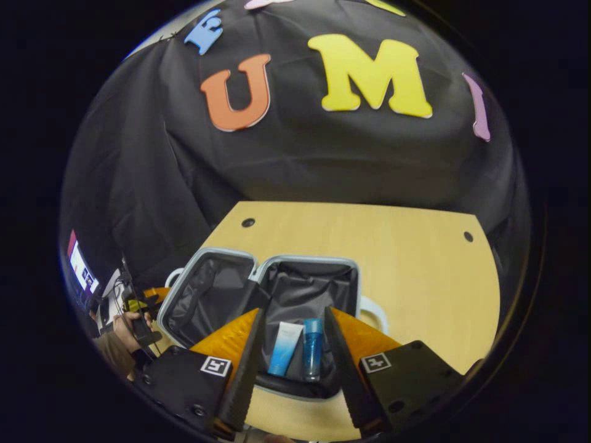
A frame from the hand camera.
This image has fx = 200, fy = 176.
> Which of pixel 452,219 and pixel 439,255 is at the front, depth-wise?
pixel 439,255
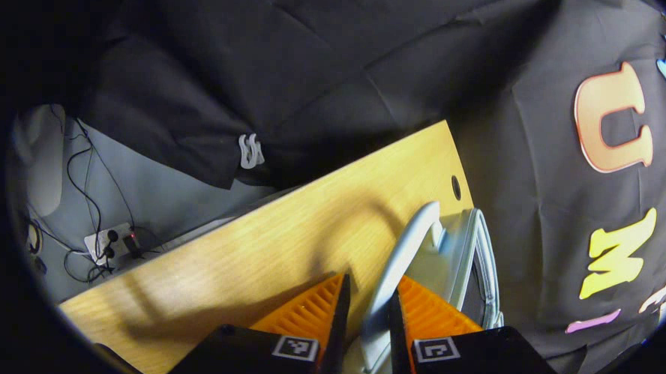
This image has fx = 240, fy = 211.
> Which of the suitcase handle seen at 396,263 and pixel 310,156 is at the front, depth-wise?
the suitcase handle seen at 396,263
